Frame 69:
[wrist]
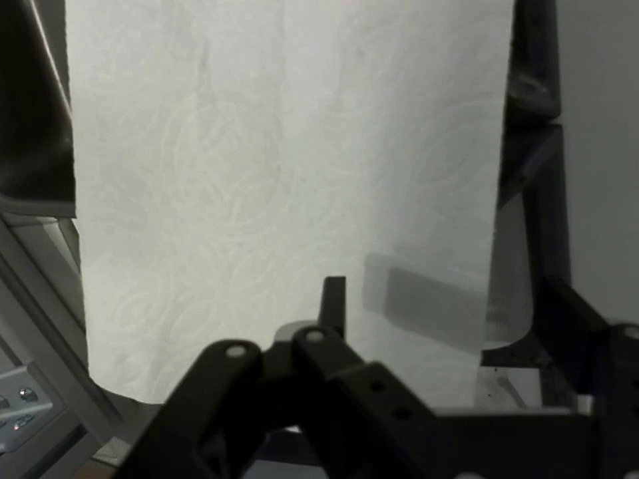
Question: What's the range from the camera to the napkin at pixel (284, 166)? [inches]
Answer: 7.3 inches or so.

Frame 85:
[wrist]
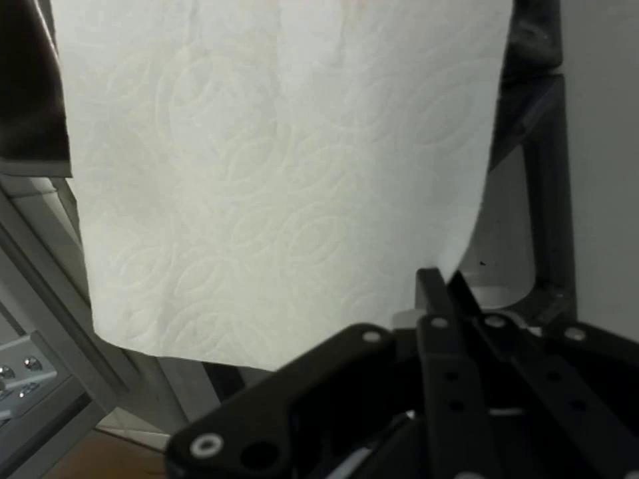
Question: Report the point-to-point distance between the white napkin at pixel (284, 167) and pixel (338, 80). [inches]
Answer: About 1.5 inches apart.

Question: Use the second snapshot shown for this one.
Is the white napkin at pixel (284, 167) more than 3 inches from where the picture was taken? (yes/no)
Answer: yes

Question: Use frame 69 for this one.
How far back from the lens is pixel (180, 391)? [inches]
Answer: Looks like 4.0 inches.

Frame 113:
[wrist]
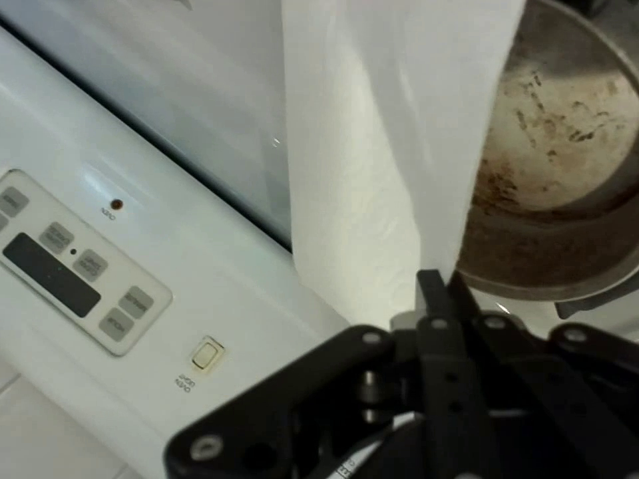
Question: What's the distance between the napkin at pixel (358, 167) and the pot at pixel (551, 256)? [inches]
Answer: ~5.6 inches

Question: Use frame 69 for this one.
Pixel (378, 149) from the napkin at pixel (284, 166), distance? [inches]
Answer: It's about 1.6 inches.

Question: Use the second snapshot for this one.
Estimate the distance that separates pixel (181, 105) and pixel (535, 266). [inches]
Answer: I get 7.7 inches.

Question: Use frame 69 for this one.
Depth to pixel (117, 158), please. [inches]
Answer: Estimated at 8.2 inches.

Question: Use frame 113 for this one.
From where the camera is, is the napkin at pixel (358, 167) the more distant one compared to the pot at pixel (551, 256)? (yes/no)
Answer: no

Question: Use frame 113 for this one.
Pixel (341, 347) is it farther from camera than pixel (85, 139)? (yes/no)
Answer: no

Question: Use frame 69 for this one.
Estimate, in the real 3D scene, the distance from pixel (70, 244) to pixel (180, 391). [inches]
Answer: About 11.5 inches apart.

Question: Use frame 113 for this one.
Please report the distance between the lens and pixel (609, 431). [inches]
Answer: I'd estimate 3.0 inches.

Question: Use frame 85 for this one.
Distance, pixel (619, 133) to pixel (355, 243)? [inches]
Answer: Estimated: 5.4 inches.

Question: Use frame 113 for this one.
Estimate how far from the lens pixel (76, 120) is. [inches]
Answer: About 14.3 inches.

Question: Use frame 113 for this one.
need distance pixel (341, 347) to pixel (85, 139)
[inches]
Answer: That's roughly 12.3 inches.

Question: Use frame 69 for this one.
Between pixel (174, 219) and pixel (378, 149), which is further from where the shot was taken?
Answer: pixel (174, 219)

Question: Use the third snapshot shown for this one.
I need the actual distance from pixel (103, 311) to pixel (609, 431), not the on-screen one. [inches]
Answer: Somewhere around 12.7 inches.

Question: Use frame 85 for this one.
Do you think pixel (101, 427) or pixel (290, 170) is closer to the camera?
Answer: Pixel (290, 170) is the nearer one.

